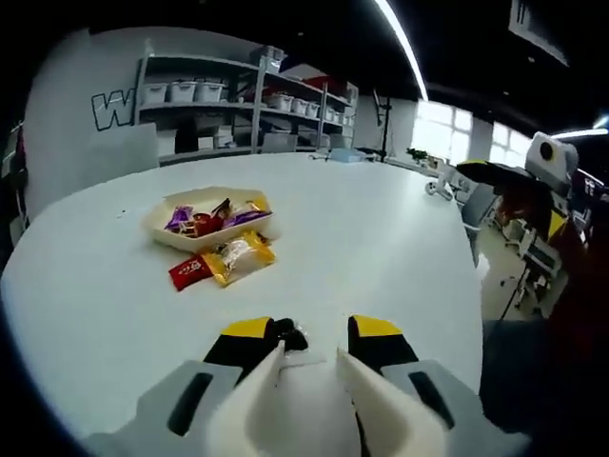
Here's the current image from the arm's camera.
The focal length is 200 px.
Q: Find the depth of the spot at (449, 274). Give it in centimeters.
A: ~22.7 cm.
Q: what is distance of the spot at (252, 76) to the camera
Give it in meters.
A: ~2.133 m.
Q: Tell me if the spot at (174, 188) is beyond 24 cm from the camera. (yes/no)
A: Yes.
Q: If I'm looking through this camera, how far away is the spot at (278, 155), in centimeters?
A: ~120.9 cm.
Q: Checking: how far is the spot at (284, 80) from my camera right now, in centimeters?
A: ~223.6 cm.
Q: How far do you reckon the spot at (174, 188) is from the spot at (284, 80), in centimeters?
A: ~265.6 cm.
